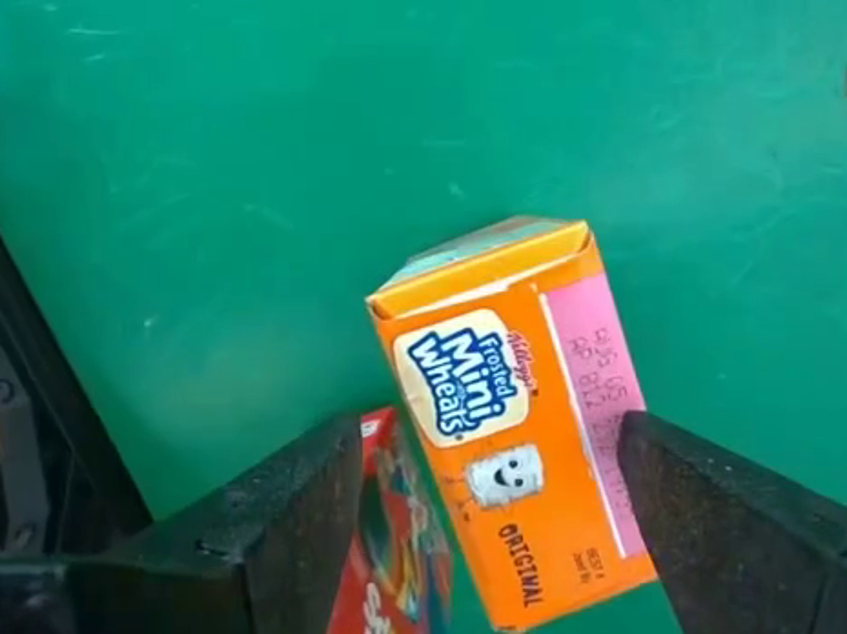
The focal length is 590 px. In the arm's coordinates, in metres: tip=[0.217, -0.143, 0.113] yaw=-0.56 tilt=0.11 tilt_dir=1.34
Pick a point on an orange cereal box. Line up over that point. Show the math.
Orange cereal box: at (494, 372)
Going straight down, the gripper lands at: (495, 436)
Error right in the picture ≈ 0.000 m
Error up in the picture ≈ 0.014 m
Picture right, in the arm's axes = (cos(yaw), sin(yaw)) = (cos(-0.56), sin(-0.56)) = (0.847, -0.531)
Picture up, in the arm's axes = (-sin(yaw), cos(yaw)) = (0.531, 0.847)
Move = error right × picture right + error up × picture up = 0.000 × (0.847, -0.531) + 0.014 × (0.531, 0.847) = (0.007, 0.012) m
Target = tip + move = (0.217, -0.143) + (0.007, 0.012) = (0.224, -0.131) m
Length of the move = √(0.007² + 0.012²) = 0.014 m
Lined up to begin with (within 0.02 m)? 0.014 < 0.02, so yes
